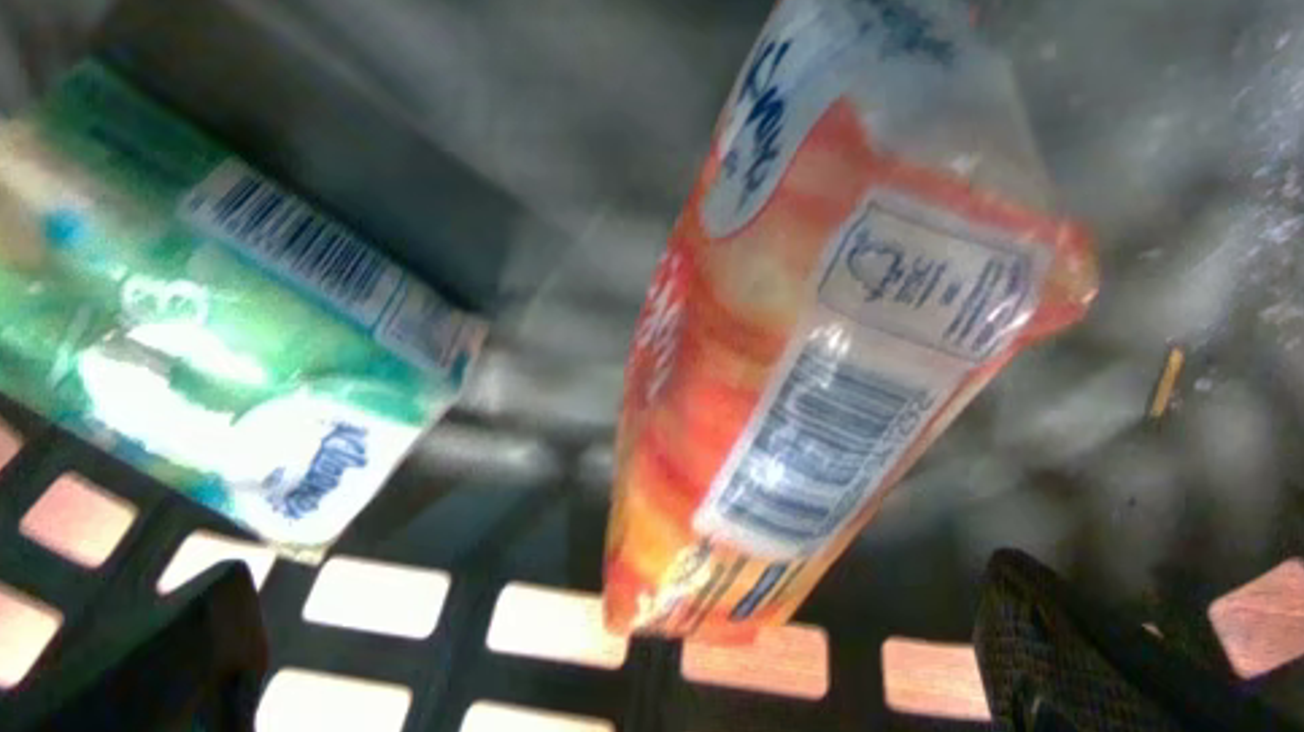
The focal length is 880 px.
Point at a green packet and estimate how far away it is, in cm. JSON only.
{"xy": [166, 303], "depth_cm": 12.8}
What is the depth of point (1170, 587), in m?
0.14
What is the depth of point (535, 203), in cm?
13.5
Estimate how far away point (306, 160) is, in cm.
13.9
